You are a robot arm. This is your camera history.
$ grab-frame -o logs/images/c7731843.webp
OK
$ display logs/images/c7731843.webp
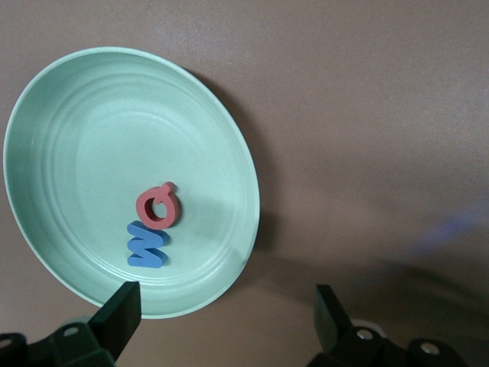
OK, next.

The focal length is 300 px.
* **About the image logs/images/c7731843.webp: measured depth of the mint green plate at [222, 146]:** 20.5cm.
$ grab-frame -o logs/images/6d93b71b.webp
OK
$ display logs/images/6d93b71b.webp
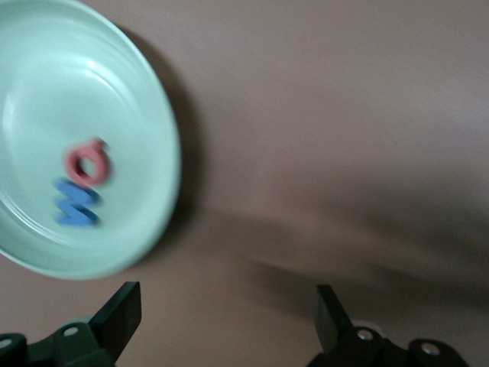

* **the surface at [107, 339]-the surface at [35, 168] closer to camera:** The surface at [107, 339].
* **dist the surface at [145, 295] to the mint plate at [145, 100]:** 16.1cm.
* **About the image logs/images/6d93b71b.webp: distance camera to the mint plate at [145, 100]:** 20.7cm.
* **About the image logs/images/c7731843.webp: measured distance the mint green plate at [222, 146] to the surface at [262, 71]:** 5.6cm.
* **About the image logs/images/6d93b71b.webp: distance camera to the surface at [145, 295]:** 25.3cm.
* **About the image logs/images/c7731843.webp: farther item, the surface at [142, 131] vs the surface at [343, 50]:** The surface at [142, 131].
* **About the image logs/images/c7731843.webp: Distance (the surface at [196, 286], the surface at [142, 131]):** 12.4cm.
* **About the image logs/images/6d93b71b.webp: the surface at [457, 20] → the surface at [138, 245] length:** 25.0cm.
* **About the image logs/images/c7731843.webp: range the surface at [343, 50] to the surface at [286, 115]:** 5.2cm.
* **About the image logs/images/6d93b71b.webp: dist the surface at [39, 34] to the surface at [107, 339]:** 21.2cm.
